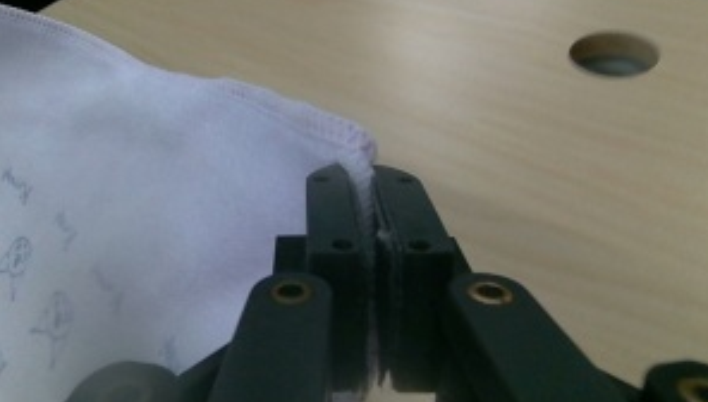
the spot at pixel [522, 185] depth value (cm): 28
the spot at pixel [668, 183] depth value (cm): 26
the spot at pixel [343, 187] depth value (cm): 10
the spot at pixel [348, 252] depth value (cm): 8
the spot at pixel [288, 70] depth value (cm): 38
the spot at pixel [656, 264] depth value (cm): 24
camera depth of the spot at pixel [491, 185] (cm): 28
the spot at pixel [288, 70]–the spot at pixel [491, 185] distance (cm): 18
